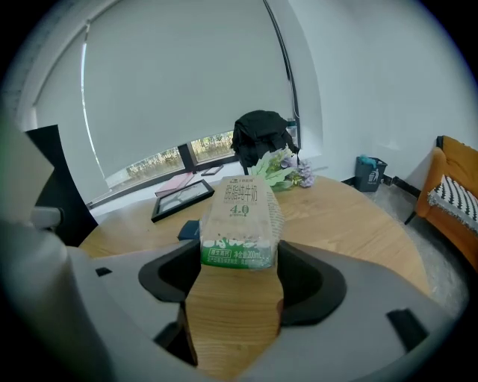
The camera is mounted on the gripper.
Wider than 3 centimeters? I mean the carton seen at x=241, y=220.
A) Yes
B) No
A

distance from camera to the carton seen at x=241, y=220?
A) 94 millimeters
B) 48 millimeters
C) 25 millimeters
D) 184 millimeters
A

